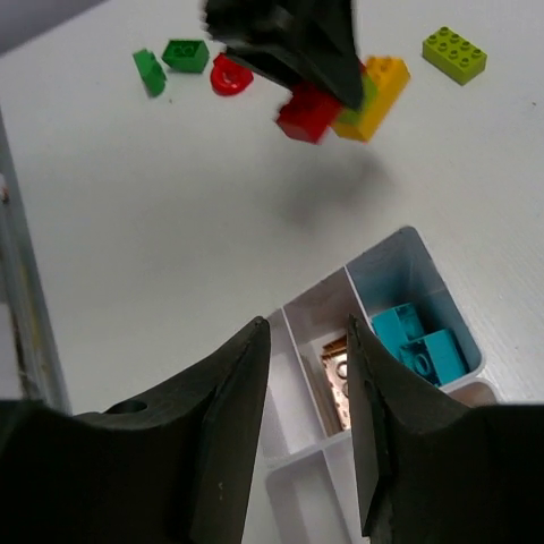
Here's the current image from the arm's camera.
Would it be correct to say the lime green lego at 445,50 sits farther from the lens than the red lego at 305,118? yes
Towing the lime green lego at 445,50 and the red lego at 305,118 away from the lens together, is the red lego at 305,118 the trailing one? yes
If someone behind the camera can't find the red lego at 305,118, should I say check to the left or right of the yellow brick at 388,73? left
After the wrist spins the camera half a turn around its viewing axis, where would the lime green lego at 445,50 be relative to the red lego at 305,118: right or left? left
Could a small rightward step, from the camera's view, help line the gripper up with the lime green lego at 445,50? yes
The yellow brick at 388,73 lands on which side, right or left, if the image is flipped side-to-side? left
